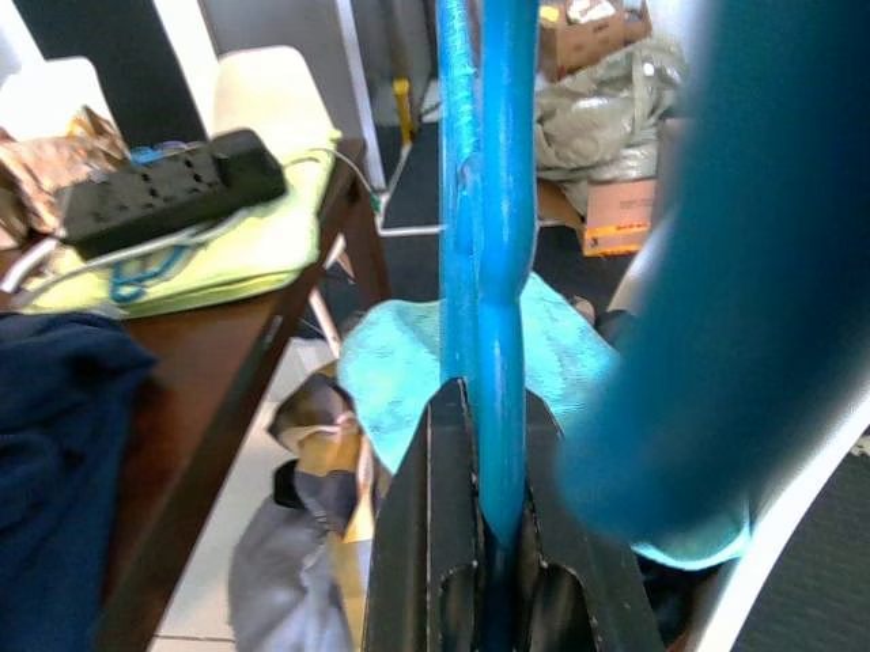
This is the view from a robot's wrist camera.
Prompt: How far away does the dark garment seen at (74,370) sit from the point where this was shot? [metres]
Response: about 0.325 m

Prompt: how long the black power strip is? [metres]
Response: about 0.188 m

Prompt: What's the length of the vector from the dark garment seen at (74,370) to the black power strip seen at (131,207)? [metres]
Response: about 0.205 m

